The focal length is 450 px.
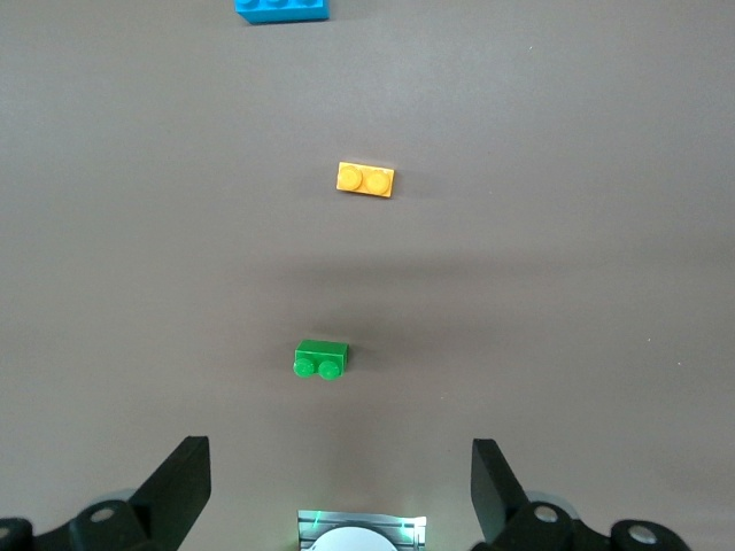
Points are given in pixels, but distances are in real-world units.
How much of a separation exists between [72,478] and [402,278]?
1.987 ft

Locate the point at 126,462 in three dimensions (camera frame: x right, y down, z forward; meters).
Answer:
(-0.372, 0.277, 0.672)

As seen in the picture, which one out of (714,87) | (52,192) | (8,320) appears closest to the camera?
(714,87)

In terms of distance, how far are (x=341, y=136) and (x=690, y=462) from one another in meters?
0.634

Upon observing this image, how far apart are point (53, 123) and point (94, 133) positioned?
0.176 ft

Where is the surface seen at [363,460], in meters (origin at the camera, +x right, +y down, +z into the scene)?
(-0.011, 0.260, 0.640)

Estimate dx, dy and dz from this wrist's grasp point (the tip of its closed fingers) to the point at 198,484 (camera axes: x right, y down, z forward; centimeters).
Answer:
(-4.5, 0.3, -2.3)

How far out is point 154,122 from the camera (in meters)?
0.539

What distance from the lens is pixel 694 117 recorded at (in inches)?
19.40

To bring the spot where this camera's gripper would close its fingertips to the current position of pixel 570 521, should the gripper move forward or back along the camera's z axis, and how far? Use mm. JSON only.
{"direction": "back", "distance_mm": 65}

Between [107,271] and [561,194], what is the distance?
1.936 ft

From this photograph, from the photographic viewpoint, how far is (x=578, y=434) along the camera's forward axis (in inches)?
23.75

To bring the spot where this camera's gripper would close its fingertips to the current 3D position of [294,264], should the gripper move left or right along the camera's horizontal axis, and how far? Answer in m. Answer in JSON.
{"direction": "left", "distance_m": 0.088}

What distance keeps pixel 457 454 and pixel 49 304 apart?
1.989ft

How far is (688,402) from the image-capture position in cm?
57.9

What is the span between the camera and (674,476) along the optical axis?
0.609 m

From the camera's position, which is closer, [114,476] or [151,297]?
[151,297]

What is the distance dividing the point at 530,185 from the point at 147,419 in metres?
0.619

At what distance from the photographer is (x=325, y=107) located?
20.47 inches

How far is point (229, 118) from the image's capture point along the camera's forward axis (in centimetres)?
53.1

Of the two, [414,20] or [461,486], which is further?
[461,486]

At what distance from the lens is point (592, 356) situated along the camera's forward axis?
57.3 centimetres

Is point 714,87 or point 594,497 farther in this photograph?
point 594,497

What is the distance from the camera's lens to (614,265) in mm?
541

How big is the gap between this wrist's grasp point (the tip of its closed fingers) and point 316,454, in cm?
52.0

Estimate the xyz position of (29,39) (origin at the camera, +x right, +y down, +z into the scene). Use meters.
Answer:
(-0.405, -0.286, 0.525)

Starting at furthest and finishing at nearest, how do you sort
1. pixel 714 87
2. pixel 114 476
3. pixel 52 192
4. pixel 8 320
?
pixel 114 476 > pixel 8 320 > pixel 52 192 > pixel 714 87
